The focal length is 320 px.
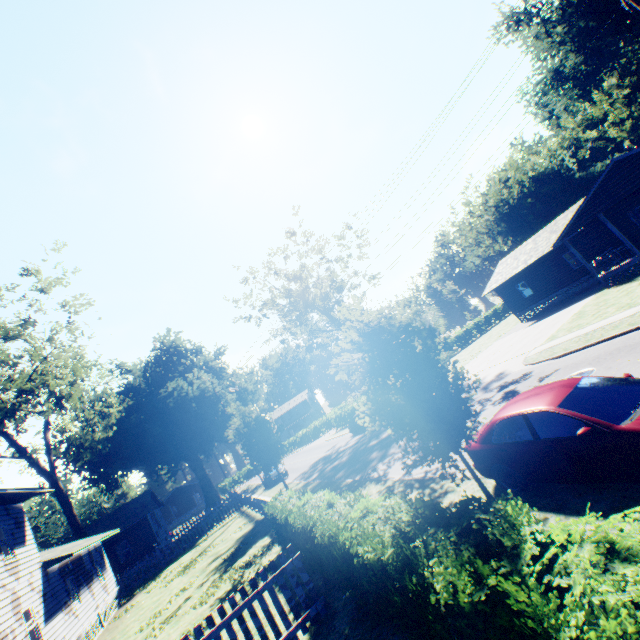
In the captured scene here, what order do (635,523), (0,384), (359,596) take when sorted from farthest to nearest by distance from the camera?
(0,384)
(359,596)
(635,523)

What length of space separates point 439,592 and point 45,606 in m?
20.3

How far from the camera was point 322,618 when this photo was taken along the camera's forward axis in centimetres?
709

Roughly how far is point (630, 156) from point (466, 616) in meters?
25.9

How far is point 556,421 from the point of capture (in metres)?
5.82

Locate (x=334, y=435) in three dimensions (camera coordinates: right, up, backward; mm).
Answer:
(1858, -14798, -41000)

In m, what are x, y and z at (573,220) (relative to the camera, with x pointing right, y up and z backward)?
(17.18, 6.74, -21.69)

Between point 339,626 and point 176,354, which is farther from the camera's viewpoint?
point 176,354

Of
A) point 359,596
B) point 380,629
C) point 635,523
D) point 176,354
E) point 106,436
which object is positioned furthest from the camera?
point 176,354

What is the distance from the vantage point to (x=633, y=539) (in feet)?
8.11

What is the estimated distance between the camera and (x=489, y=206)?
52969 millimetres

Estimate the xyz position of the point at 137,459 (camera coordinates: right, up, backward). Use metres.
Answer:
(-21.49, -16.43, -37.69)

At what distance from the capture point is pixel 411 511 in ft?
17.0

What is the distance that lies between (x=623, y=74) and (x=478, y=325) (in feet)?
130

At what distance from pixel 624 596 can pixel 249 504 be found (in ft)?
94.2

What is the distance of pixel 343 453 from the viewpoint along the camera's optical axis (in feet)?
82.5

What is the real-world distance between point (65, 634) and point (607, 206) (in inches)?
1486

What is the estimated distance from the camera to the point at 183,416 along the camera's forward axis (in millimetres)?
43500

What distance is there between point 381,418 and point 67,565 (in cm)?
2227

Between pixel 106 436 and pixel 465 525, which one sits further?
pixel 106 436

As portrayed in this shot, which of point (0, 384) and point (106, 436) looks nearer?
point (0, 384)

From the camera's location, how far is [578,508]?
17.8 feet

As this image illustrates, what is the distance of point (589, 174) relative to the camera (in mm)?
49312
